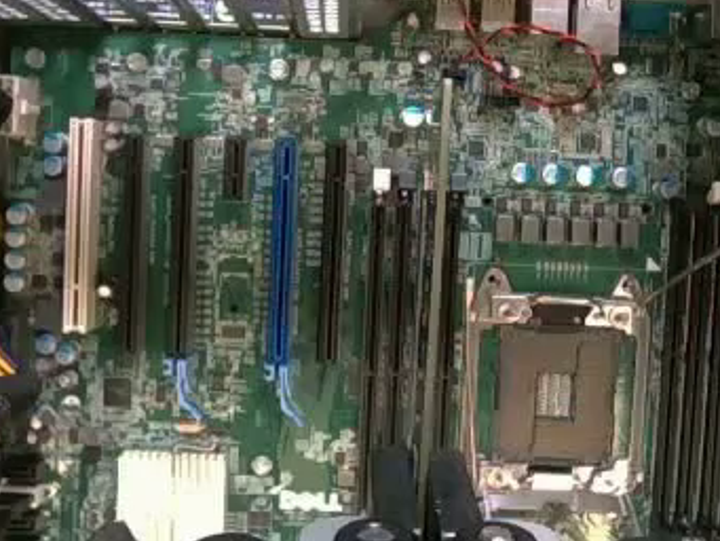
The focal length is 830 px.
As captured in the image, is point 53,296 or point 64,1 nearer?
point 64,1

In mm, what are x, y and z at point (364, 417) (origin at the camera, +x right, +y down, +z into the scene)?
(2, 60, 347)

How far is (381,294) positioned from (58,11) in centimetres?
16.6

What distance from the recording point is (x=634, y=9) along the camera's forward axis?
1.072 feet

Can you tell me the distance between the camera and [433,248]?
13.09 inches

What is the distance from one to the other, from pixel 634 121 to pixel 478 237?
0.080 metres

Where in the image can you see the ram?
(442,244)

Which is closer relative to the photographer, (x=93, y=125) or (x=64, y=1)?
(x=64, y=1)

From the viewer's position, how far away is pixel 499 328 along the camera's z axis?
13.65 inches

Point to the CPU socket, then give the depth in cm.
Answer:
(547, 381), 35.0 cm

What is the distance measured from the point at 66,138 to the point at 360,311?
13.9cm

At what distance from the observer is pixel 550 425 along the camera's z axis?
35.1 centimetres

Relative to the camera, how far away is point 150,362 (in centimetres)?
34.6

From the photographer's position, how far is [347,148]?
1.110 feet

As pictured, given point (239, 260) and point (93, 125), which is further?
point (239, 260)

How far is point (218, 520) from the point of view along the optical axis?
345 millimetres

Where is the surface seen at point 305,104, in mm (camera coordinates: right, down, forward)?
(-22, -68, 338)

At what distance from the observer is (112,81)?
1.096ft

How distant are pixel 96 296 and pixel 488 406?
169 millimetres
